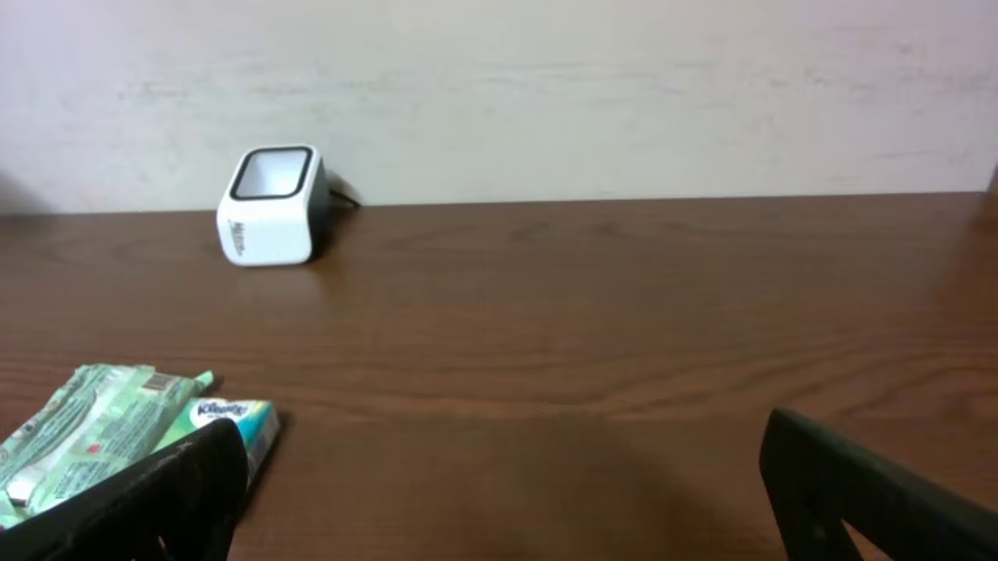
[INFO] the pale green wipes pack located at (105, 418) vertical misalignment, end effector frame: Down: 4.7 inches
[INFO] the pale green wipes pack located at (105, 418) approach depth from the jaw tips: 6.1 inches
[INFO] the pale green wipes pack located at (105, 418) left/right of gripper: Left
